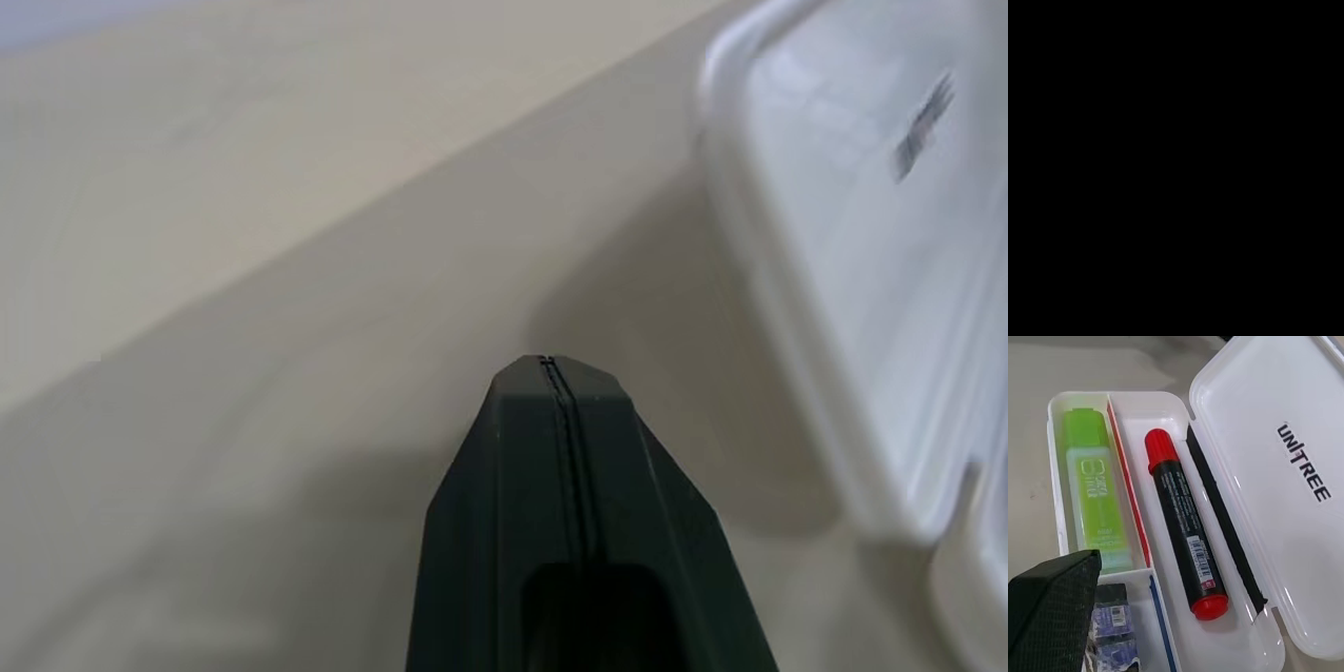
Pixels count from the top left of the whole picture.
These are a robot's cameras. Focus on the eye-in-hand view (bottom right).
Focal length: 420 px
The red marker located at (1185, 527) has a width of 1.8cm.
